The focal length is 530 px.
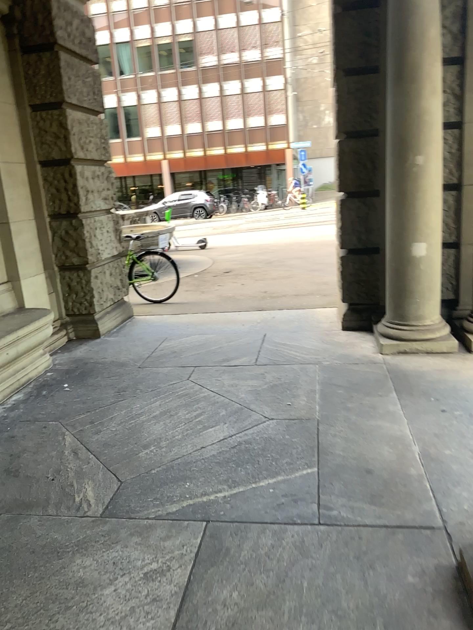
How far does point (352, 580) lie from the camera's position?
6.20 feet

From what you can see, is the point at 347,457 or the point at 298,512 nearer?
the point at 298,512

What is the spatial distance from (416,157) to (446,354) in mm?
1526

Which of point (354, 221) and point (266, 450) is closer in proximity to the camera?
point (266, 450)

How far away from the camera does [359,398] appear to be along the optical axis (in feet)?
11.1

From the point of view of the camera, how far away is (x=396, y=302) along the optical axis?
4.27m

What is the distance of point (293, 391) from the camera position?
3588 millimetres

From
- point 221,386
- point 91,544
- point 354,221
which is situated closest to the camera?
point 91,544

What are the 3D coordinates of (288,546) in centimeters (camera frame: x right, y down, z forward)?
(21, 95, 209)

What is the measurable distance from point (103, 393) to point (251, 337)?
160cm

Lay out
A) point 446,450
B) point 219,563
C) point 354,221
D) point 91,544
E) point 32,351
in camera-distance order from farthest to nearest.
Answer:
point 354,221
point 32,351
point 446,450
point 91,544
point 219,563

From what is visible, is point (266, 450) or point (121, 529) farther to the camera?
point (266, 450)

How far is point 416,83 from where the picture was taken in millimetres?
3836

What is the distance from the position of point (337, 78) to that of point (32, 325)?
326 cm

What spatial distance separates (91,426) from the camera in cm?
331

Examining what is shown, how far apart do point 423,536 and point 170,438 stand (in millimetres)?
1501

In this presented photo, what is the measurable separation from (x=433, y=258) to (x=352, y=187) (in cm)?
102

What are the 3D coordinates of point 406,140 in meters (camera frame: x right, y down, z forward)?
(1.28, -1.25, 3.92)

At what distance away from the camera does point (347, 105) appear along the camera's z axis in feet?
14.8

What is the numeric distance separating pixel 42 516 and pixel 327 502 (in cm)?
131

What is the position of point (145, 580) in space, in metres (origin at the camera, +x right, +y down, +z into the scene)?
(-0.34, 1.02, 1.96)

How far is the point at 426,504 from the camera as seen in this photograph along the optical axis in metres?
2.28

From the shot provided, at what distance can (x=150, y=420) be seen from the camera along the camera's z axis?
331 cm
